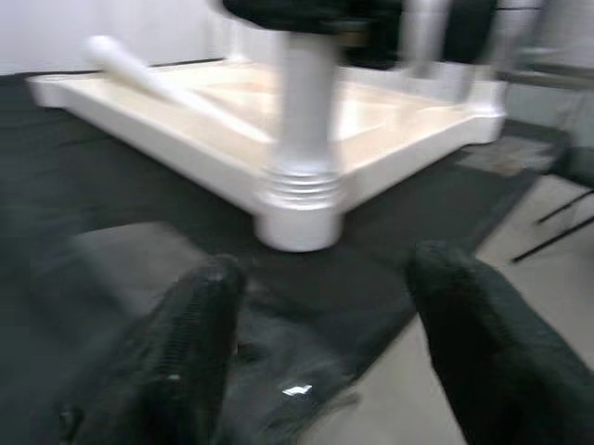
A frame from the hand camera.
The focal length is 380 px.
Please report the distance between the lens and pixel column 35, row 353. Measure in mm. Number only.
172

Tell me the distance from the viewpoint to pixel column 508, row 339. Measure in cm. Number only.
6.3

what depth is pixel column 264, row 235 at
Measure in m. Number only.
0.259

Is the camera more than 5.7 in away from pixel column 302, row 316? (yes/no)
Yes.

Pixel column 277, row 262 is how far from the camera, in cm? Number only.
23.9

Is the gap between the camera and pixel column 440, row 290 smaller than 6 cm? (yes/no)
No.

